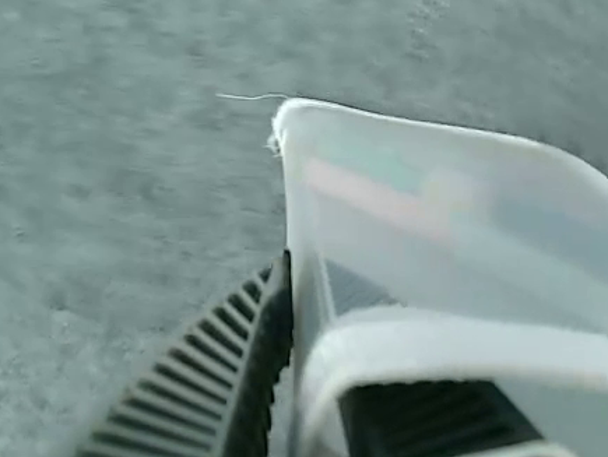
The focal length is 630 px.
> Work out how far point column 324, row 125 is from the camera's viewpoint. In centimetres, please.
30.3cm.
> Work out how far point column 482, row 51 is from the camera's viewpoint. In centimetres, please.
31.8cm.
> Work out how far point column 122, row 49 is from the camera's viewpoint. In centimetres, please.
31.0cm.
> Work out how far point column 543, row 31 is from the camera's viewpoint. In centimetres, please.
32.0cm.
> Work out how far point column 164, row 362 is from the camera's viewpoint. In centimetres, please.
10.3cm.
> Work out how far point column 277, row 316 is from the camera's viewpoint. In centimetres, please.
12.3cm.
